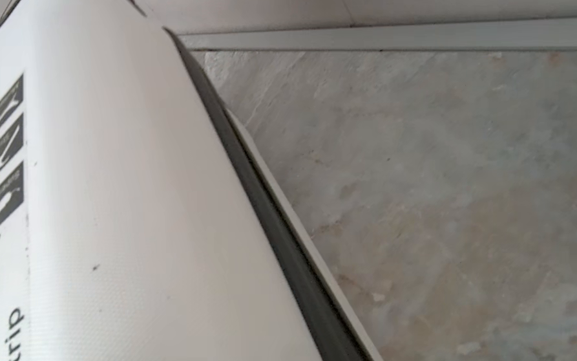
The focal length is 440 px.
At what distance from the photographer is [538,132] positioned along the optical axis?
308mm

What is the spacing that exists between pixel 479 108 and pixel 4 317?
0.310 m

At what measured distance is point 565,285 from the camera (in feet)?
0.857

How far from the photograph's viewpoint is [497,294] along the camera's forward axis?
27.2 centimetres

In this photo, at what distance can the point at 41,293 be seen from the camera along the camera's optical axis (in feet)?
0.336

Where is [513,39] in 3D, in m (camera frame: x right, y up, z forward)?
(0.135, 0.082, 0.347)

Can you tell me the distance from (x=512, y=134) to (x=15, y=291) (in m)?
0.295

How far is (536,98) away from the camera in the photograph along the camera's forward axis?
320 mm

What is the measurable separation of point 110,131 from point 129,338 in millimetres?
73

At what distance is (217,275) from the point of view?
0.381 feet

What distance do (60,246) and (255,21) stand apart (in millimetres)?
450

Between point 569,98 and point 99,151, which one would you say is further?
point 569,98

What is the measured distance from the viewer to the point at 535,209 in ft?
0.939

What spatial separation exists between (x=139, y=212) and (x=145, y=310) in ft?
0.102

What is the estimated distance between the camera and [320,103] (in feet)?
1.342

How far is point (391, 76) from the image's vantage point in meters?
0.384

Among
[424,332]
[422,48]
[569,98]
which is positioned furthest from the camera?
[422,48]

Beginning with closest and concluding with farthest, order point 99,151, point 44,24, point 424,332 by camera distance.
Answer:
1. point 99,151
2. point 44,24
3. point 424,332

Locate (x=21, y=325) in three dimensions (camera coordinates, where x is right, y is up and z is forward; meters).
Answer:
(-0.071, -0.036, 0.100)

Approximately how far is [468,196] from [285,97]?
189mm

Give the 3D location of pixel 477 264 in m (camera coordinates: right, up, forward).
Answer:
(0.101, -0.047, 0.284)

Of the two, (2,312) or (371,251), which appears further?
(371,251)

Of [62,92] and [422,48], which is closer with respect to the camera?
[62,92]
